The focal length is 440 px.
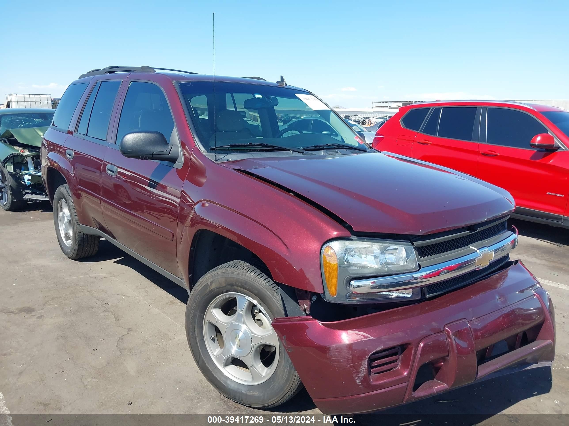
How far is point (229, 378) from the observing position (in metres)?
2.49

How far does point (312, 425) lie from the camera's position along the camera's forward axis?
7.88ft

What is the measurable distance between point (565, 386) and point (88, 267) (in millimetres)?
4345

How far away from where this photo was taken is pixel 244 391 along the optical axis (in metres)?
2.41

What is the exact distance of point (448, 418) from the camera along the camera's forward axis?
2.44m

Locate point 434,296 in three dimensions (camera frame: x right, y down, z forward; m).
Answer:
(0.74, 0.41, 2.15)

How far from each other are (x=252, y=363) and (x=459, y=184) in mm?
1600

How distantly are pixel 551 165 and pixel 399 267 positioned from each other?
471 centimetres

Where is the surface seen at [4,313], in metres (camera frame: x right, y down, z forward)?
(-2.31, 0.83, 3.62)

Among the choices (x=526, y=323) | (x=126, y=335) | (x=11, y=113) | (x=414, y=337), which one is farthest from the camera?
(x=11, y=113)

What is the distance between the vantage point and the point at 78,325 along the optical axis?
3434mm

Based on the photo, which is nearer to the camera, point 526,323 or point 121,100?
point 526,323

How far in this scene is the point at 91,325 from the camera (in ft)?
11.3

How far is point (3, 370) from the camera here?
2.83 metres

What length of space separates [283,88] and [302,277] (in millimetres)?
2357

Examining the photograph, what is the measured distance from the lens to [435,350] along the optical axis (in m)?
1.93

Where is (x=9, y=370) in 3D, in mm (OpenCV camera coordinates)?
(-1769, 1018, 2828)

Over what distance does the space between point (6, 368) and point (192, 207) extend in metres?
1.63

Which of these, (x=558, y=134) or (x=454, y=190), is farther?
(x=558, y=134)

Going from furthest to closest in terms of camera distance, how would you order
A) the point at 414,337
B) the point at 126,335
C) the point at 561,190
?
the point at 561,190 > the point at 126,335 > the point at 414,337

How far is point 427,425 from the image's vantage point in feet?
7.77

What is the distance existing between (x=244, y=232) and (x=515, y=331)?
1451mm

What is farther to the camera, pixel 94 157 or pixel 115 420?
pixel 94 157
